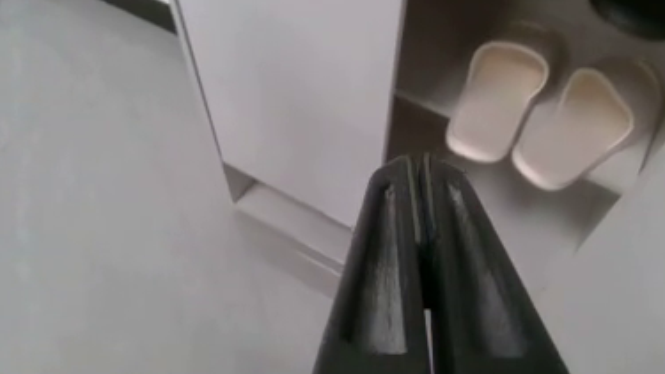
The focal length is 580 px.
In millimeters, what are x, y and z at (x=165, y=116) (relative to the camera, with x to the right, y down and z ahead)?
(-326, -139, 1186)

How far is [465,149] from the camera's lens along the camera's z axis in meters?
0.63

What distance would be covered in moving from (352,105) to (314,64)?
0.06 metres

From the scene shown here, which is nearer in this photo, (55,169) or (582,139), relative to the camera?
(582,139)

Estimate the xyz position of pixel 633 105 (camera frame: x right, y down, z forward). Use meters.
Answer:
(0.340, -0.093, 0.637)

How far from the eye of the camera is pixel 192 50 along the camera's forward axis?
2.388 ft

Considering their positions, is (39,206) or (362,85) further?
(39,206)

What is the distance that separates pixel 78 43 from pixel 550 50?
1006mm

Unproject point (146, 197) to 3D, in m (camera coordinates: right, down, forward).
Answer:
(-0.338, 0.020, 1.097)

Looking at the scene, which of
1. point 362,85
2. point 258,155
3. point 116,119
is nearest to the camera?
point 362,85

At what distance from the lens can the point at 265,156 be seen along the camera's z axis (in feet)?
2.80

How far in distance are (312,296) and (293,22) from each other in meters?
0.53

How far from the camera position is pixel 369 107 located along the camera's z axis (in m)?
0.64

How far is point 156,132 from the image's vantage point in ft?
3.83

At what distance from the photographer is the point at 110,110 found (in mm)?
1198

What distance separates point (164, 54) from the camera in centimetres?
126.1

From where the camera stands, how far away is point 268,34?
0.64m

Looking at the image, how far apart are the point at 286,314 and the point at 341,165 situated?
33.5 centimetres

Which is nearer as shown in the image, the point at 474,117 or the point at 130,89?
the point at 474,117

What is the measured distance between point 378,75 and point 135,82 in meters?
0.78

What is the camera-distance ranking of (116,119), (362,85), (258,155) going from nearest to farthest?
(362,85) < (258,155) < (116,119)

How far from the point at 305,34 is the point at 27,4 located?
1.01 m

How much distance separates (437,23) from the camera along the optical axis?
748 millimetres
